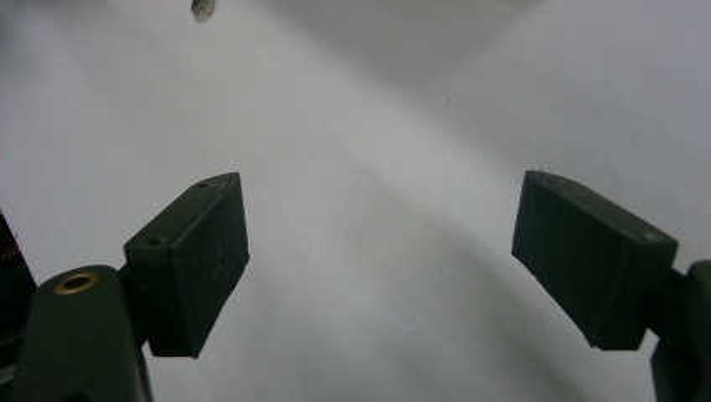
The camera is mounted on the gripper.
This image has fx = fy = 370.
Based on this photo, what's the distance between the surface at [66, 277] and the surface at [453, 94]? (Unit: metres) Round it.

0.15m.

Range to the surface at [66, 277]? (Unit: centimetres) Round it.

7cm.

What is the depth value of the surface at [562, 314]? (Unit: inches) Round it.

5in.

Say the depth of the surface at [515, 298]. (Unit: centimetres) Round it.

12cm.

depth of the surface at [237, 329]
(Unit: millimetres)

138mm.

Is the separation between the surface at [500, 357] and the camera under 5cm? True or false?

False.

